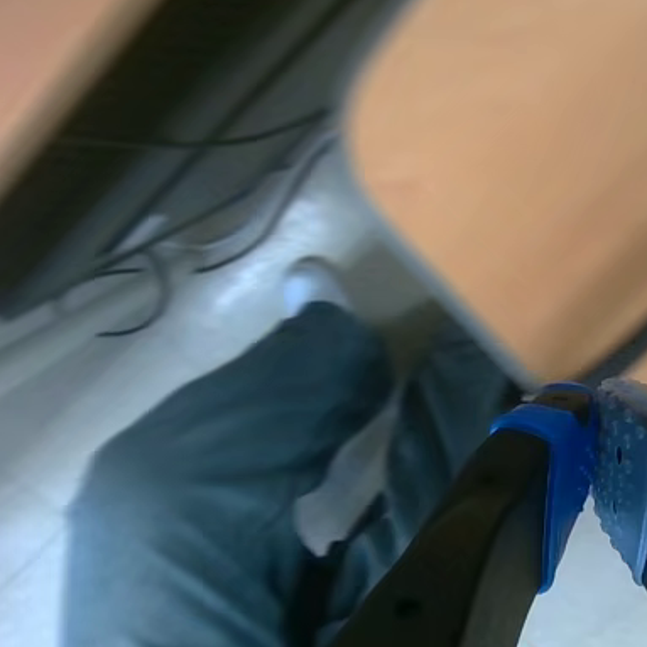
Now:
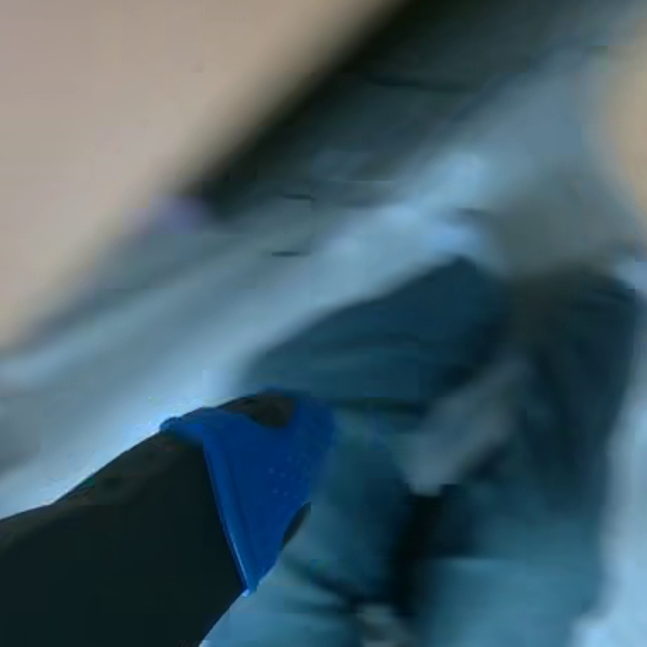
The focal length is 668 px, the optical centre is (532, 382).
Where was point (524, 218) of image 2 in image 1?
[369, 258]
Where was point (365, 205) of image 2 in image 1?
[202, 268]
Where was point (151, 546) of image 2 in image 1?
on the gripper
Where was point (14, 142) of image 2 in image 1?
out of view
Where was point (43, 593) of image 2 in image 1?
on the gripper
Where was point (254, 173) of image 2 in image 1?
[28, 256]
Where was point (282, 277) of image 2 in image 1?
[126, 357]
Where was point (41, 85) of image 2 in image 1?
out of view
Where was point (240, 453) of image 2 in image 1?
on the gripper
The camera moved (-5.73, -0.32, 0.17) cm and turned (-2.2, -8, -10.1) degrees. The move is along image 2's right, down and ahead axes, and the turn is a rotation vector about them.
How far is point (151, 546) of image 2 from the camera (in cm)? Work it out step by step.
In image 1: it moves with the camera, so can't triangulate
Estimated depth ≈ 7.7 cm
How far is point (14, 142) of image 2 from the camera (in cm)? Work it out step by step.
In image 1: out of view, so can't triangulate
Estimated depth ≈ 38.1 cm
